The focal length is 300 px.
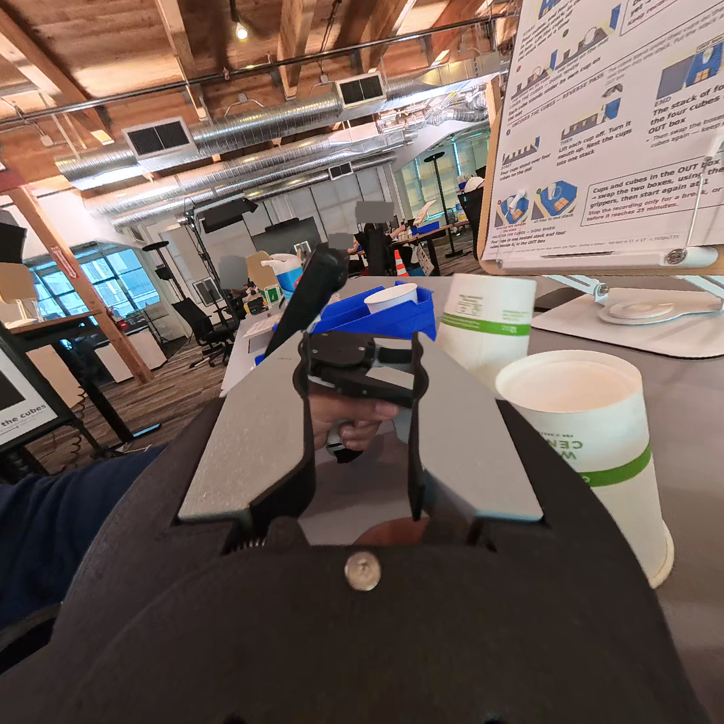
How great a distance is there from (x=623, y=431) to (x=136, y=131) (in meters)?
5.026

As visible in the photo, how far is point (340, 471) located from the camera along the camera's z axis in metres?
0.313

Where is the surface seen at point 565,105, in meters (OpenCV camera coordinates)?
(0.226, -0.286, 0.338)

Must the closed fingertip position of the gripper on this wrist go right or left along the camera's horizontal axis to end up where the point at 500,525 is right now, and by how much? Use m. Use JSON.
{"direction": "right", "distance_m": 0.028}

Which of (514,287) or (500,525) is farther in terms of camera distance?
(514,287)

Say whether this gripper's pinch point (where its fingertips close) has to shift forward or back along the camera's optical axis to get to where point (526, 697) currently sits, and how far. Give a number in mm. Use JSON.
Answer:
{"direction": "back", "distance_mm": 115}

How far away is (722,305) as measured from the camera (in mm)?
339

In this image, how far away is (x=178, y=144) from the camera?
3629mm

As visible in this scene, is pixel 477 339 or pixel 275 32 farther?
pixel 275 32

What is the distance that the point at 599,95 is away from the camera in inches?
12.06

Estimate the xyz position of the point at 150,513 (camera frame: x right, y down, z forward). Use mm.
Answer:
(-43, 31, 61)

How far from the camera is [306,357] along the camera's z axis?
119 mm

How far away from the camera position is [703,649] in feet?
0.437

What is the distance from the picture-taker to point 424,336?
4.98 inches

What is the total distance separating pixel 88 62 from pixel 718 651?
5.220 meters

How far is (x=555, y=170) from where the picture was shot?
35.3 centimetres

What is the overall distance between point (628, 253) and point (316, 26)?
5373 millimetres

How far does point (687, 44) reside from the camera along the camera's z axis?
0.245 meters

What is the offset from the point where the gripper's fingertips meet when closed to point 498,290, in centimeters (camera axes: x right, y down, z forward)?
(9.9, -3.7, 6.6)

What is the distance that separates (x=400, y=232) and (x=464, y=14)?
2.911m

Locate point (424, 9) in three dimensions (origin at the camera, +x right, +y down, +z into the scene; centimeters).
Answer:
(84.1, -477.8, 411.8)

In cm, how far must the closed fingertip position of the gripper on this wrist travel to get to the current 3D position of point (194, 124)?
499.5

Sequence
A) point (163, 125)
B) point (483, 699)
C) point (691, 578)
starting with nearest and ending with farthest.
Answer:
point (483, 699) → point (691, 578) → point (163, 125)

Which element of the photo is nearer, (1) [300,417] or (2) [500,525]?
(2) [500,525]

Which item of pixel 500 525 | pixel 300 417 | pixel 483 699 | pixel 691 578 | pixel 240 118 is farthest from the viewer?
pixel 240 118

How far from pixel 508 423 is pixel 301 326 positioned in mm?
185

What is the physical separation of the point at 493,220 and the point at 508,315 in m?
0.299
